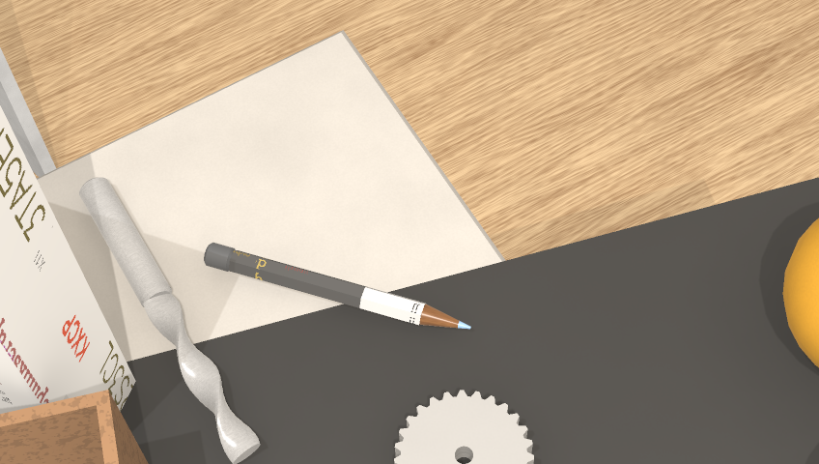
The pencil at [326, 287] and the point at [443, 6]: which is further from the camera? the point at [443, 6]
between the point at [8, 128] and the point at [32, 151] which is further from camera the point at [32, 151]
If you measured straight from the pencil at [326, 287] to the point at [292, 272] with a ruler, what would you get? 1.4 cm
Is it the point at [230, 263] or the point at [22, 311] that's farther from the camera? the point at [230, 263]
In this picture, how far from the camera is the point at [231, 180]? 55.4 cm
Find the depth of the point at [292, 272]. 52.4 cm
